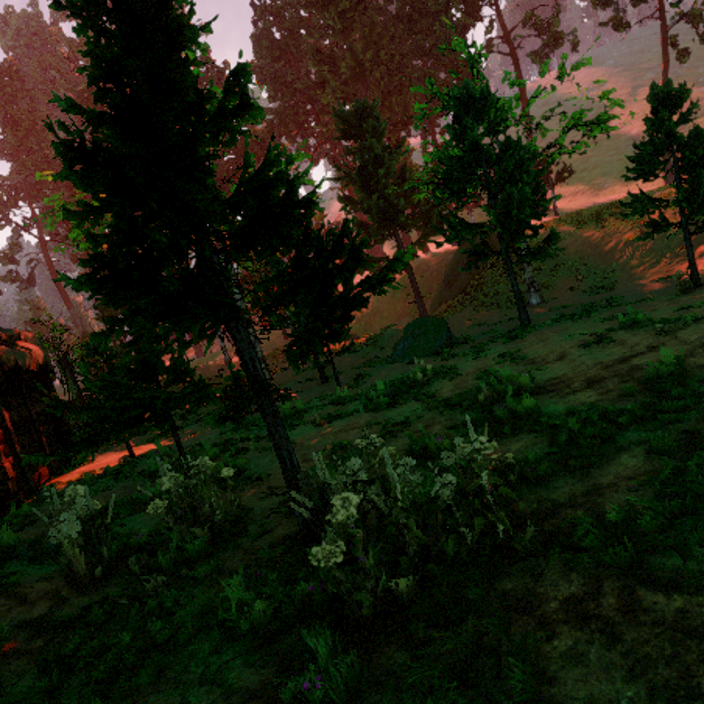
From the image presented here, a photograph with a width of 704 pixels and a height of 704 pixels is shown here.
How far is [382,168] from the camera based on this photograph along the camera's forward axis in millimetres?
28671

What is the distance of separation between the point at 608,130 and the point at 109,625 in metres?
24.7

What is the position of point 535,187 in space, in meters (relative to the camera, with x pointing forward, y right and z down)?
(16.51, 6.15, -5.44)

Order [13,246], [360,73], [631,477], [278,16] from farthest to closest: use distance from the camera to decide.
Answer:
1. [13,246]
2. [278,16]
3. [360,73]
4. [631,477]

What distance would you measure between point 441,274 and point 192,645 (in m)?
34.2

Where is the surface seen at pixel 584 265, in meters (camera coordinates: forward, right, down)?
(25.29, 12.12, -4.43)

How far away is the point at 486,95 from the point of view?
17.2 meters

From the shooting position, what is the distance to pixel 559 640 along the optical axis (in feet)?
9.53

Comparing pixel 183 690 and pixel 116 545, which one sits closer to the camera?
pixel 183 690

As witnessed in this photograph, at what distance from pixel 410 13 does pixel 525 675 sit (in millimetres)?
52443

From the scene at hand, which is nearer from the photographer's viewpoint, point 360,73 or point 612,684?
point 612,684

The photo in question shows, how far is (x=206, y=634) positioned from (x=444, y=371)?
412 inches

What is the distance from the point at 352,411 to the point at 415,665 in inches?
370

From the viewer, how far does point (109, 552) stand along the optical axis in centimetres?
660

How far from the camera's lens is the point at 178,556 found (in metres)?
6.08

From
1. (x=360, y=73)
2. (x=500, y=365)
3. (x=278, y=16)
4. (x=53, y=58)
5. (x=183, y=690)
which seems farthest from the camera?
(x=53, y=58)

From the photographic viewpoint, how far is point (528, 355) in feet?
41.3

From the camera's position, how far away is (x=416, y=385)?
13.2m

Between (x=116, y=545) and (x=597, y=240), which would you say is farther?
(x=597, y=240)

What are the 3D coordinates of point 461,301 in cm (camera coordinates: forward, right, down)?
(3071, 691, -308)

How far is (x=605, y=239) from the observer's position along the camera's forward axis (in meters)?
25.8

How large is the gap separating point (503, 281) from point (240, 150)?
39046 mm

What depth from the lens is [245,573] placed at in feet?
17.7
